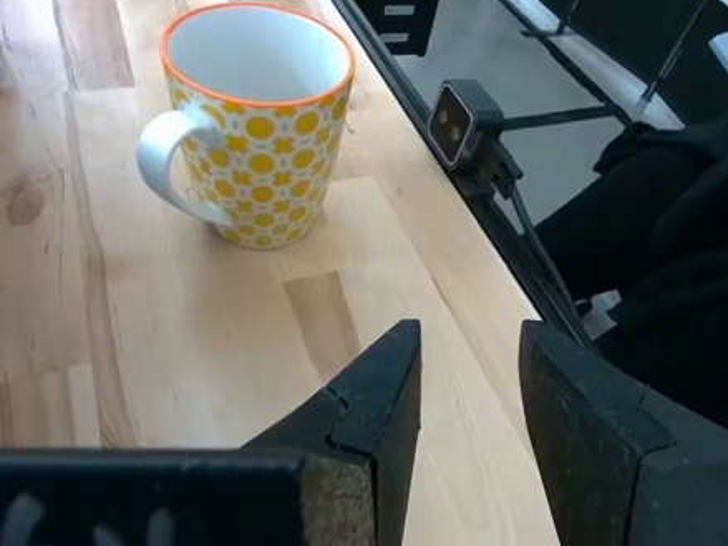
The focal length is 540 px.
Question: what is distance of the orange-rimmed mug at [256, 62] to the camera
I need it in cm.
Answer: That's 27.6 cm.

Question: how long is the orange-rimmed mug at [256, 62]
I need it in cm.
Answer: Roughly 11.7 cm at its longest.

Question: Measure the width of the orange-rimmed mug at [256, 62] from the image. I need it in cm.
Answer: Looks like 7.5 cm.

